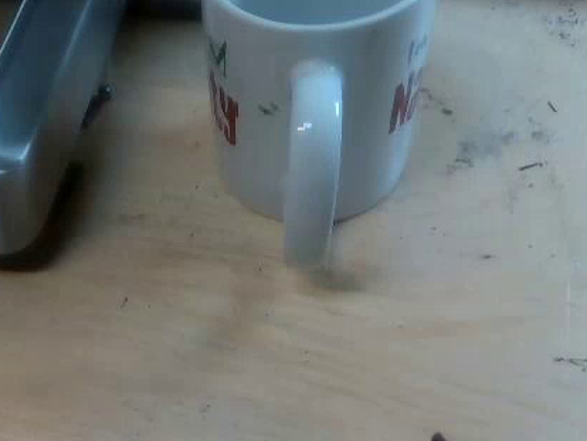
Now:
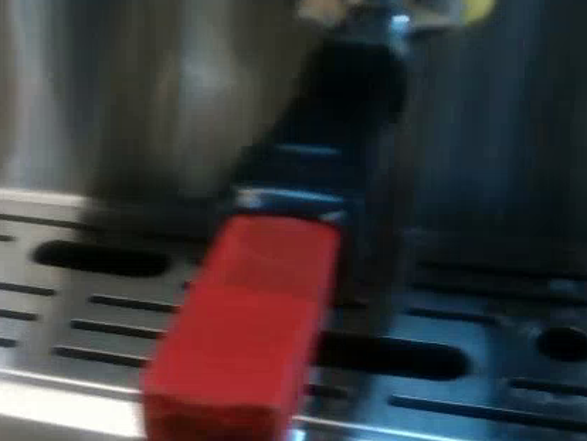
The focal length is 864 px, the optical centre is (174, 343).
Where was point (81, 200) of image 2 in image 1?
out of view
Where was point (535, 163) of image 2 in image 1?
out of view
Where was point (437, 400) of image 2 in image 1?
out of view
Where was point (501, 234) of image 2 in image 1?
out of view
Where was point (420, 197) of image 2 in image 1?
out of view
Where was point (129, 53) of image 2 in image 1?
out of view
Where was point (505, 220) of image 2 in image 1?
out of view
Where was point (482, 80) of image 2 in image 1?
out of view
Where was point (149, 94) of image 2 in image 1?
out of view
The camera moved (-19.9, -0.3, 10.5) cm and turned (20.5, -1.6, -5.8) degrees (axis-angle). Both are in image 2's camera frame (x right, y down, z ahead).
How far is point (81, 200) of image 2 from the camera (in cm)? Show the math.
Same point in image 1: out of view, so can't triangulate
Estimated depth ≈ 36.6 cm
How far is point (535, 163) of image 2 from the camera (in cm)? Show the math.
Same point in image 1: out of view, so can't triangulate
Estimated depth ≈ 30.8 cm
